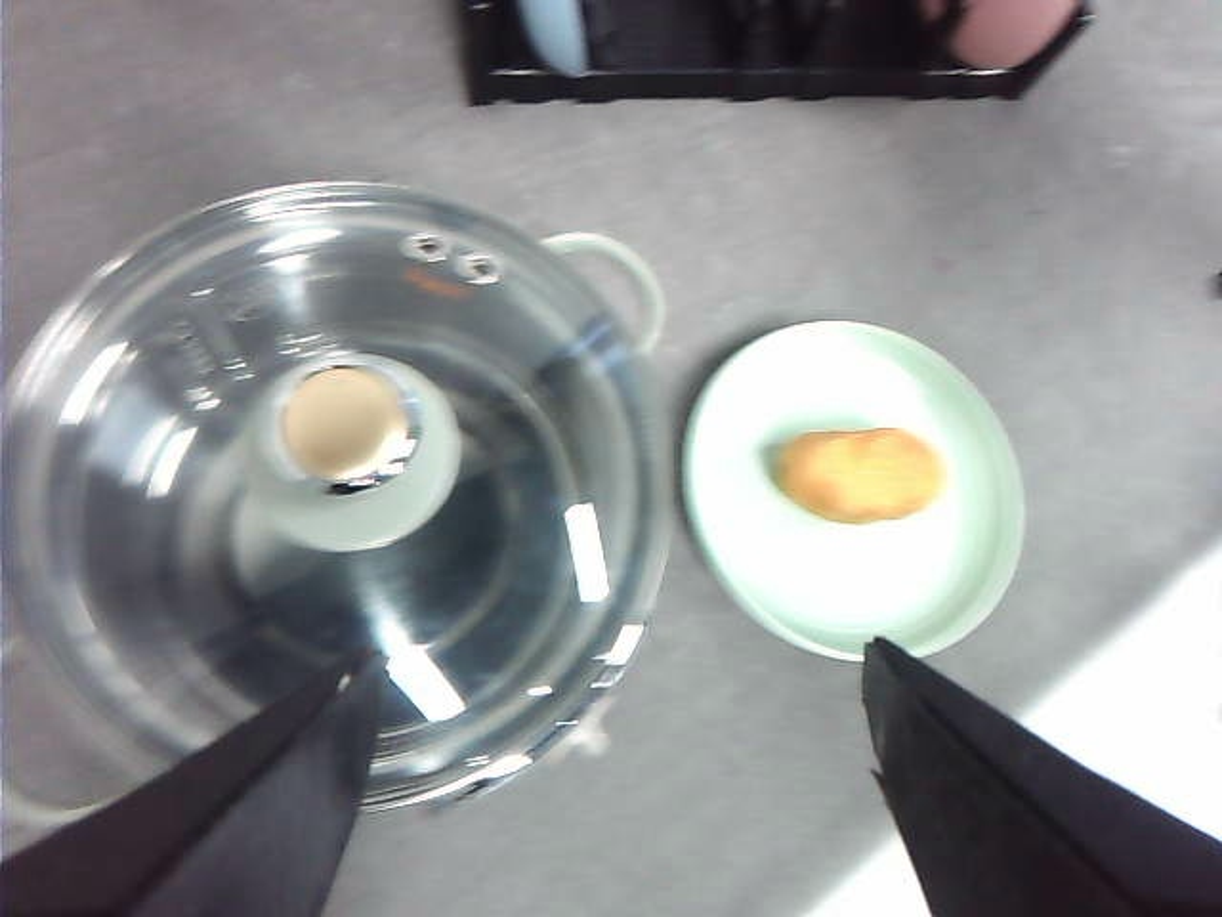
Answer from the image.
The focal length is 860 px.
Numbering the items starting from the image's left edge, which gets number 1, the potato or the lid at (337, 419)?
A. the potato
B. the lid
B.
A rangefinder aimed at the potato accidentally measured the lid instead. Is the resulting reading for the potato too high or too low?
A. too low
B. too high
A.
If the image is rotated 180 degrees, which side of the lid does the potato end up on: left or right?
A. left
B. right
A.
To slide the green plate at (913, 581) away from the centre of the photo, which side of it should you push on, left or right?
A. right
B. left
B.
